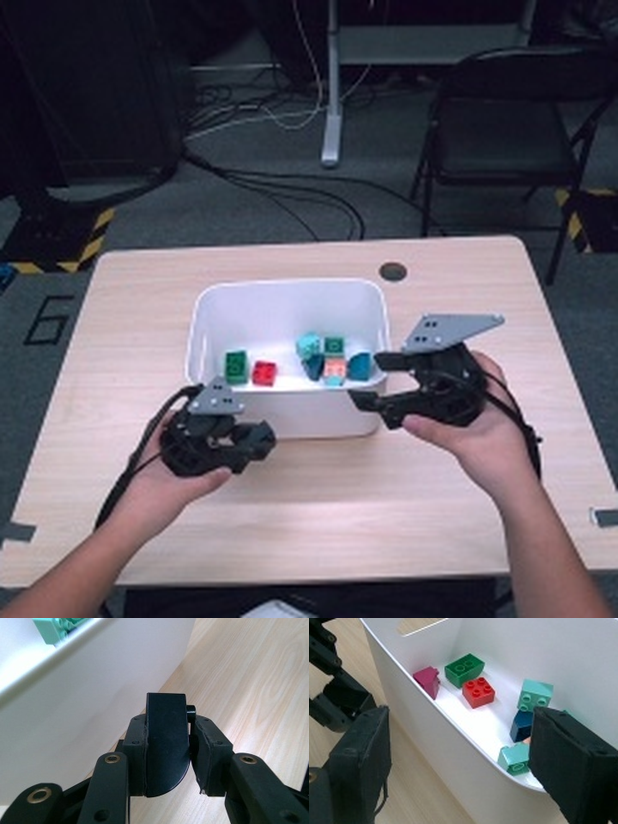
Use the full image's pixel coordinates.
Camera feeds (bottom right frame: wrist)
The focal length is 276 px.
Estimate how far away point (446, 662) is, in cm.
40.7
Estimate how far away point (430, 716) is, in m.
0.207
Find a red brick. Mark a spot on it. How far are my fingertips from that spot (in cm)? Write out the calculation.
Where the fingertips would meet: pixel (458, 723), depth ≈ 11.2 cm
Red brick: pixel (479, 691), depth ≈ 35.2 cm
Ahead = object depth − fingertip depth = 35.2 − 11.2 = 24.0 cm
Right of the fingertips ≈ 4.6 cm
Down from the fingertips ≈ -2.6 cm
Straight-line distance = √(ahead² + right² + down²) = √(24.0² + 4.6² + (-2.6)²) = 24.6 cm
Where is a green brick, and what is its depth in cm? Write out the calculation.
Position in the image: (464, 670)
Edges: (449, 679), (480, 659)
Size in the image = √((480 − 449)² + (679 − 659)²) = 37 px
True size ≈ 5.4 cm
Depth = focal length × true size / size in the image = 276 × 5.4 / 37 = 40.3 cm
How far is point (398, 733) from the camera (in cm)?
34.8
